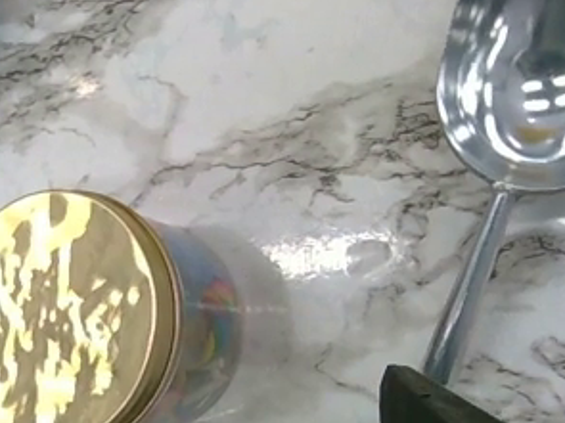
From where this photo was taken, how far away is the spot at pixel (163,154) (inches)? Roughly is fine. 12 in.
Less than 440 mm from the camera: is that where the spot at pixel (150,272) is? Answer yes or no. Yes.
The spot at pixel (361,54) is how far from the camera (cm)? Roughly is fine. 28 cm.
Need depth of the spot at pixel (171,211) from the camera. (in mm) 294 mm.
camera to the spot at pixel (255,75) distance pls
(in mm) 291 mm.
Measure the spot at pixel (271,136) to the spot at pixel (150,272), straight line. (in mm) 88 mm.
